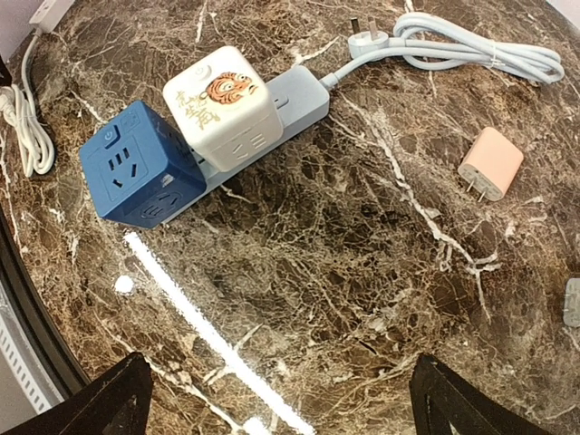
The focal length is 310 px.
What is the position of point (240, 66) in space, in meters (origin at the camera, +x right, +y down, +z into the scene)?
(-0.024, -0.091, 0.170)

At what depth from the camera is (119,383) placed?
0.072m

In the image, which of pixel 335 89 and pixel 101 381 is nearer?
pixel 101 381

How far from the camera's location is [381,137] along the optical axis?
0.239 m

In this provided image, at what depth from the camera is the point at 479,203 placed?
0.218 meters

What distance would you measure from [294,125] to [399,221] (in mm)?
108

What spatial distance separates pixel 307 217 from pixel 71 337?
10.51 inches

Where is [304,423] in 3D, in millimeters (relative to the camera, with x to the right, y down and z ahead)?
(18, 165, 212)

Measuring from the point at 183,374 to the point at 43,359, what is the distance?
0.189m

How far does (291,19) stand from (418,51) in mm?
131

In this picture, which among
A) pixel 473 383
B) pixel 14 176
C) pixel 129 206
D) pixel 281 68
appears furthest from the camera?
pixel 14 176

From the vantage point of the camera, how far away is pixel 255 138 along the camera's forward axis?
19.4 centimetres

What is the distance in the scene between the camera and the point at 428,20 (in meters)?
0.206

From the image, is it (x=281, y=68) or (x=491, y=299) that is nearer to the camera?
(x=491, y=299)

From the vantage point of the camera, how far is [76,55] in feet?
1.030

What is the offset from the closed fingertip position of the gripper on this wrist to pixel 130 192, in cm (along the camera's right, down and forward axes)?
(-8.7, -6.7, 7.2)

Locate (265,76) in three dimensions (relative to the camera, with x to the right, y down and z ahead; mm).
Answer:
(-15, -129, 262)

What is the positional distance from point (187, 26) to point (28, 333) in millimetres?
395

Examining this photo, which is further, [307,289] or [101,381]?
[307,289]

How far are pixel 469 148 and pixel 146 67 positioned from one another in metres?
0.328

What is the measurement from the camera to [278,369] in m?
0.223

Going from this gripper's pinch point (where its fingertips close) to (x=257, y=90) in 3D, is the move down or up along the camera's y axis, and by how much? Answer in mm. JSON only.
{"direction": "up", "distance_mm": 124}

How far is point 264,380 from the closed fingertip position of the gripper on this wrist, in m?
0.151

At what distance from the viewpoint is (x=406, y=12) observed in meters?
0.253

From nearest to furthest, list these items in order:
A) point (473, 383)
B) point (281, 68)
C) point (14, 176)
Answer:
point (473, 383), point (281, 68), point (14, 176)

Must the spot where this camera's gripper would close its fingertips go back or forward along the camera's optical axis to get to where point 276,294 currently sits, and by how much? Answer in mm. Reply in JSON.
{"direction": "forward", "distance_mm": 138}

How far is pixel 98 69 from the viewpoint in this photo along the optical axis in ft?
0.986
